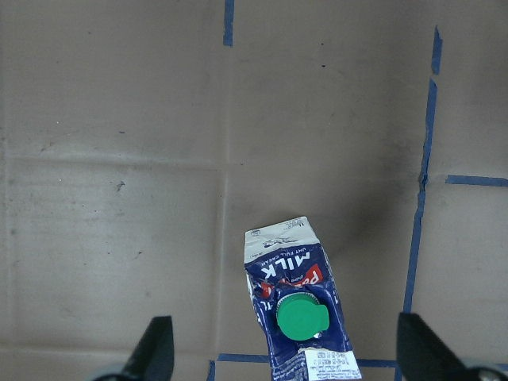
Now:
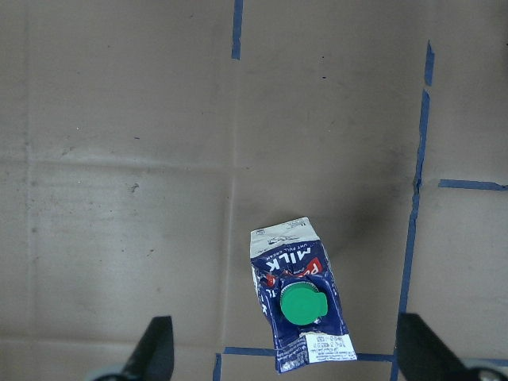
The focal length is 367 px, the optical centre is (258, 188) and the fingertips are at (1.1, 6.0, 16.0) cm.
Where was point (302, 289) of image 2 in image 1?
[301, 301]
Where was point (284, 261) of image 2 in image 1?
[281, 267]
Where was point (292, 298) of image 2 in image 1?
[290, 311]
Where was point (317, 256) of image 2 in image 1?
[317, 263]
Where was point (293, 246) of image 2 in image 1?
[290, 250]
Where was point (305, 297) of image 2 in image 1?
[305, 310]
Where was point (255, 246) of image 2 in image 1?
[250, 249]
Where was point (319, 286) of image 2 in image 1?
[319, 298]
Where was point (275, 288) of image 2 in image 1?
[271, 300]
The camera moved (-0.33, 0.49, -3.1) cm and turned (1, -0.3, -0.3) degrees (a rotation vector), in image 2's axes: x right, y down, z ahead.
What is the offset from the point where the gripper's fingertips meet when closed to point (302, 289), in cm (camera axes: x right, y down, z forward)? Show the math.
Match in image 1: (301, 301)
Lens distortion: small
Without the rotation = (301, 301) rotated by (-1, 0.3, 0.3) degrees = (303, 308)
Shift in y = 308 - 289 = 19 px
Pixels from centre = 308 - 188 = 120 px
Depth = (focal length * move down - pixels from centre * move ahead) / shift = (367 * 0.49 - 120 * (-3.1)) / 19 = (179.83 - (-372)) / 19 = 551.83 / 19 = 29.0 cm
Right of the camera = (x - centre x) * depth / focal length = (302 - 258) * 29.0 / 367 = 3.5 cm
Down from the camera = (y - centre y) * depth / focal length = (289 - 188) * 29.0 / 367 = 8.0 cm
From the fingertips = (right, down, depth) - fingertips = (3.5, 8.0, 29.0) - (1.1, 6.0, 16.0) = (2.4, 2.0, 13.0) cm
If I closed now, would that point be between the fingertips? no
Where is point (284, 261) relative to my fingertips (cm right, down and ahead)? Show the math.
Match in image 1: (281, 267)
Lens distortion: small
Without the rotation = (281, 267) rotated by (-1, 0.3, 0.3) degrees = (283, 274)
Shift in y = 274 - 261 = 13 px
Pixels from centre = 274 - 188 = 86 px
Depth = (focal length * move down - pixels from centre * move ahead) / shift = (367 * 0.49 - 86 * (-3.1)) / 13 = (179.83 - (-266.6)) / 13 = 446.43 / 13 = 34.3 cm
Right of the camera = (x - centre x) * depth / focal length = (284 - 258) * 34.3 / 367 = 2.4 cm
Down from the camera = (y - centre y) * depth / focal length = (261 - 188) * 34.3 / 367 = 6.8 cm
From the fingertips = (right, down, depth) - fingertips = (2.4, 6.8, 34.3) - (1.1, 6.0, 16.0) = (1.3, 0.8, 18.3) cm
If I closed now, would that point be between the fingertips? no
